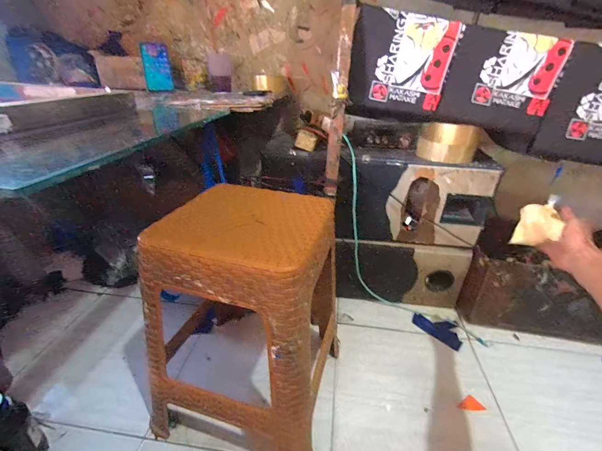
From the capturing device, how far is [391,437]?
0.673 meters

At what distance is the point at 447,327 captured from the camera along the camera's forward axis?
98.0cm

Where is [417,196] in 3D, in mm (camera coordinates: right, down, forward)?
(376, -93, 984)

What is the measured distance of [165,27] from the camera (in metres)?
1.014

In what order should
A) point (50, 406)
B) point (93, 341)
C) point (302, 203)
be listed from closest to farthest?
point (302, 203)
point (50, 406)
point (93, 341)

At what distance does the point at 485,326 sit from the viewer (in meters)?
0.972

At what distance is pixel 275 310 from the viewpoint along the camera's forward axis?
17.53 inches

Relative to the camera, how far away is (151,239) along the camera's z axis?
480 millimetres

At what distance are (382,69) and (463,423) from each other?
86.2cm

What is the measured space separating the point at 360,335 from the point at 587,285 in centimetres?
58.6

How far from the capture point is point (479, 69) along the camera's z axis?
0.719m

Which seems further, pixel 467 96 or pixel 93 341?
pixel 93 341

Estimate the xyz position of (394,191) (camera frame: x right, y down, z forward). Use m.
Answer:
(0.268, -0.096, 0.866)

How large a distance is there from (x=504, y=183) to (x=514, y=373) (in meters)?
0.668

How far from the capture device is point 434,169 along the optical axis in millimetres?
828

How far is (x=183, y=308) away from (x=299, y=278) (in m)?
0.537

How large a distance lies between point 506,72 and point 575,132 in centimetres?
23.2

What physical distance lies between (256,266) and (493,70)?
2.383 feet

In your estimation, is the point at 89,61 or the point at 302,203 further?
the point at 89,61

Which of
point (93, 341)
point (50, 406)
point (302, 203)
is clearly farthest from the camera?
point (93, 341)

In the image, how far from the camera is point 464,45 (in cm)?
70.3

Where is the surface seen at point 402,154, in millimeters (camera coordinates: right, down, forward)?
(312, -218, 932)
